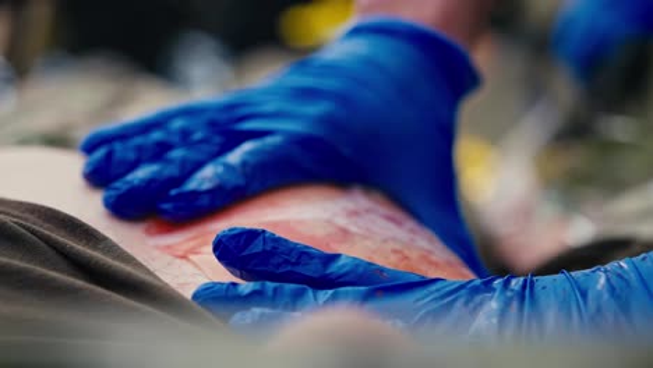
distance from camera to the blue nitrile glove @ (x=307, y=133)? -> The depth of the blue nitrile glove @ (x=307, y=133) is 59.1 cm.
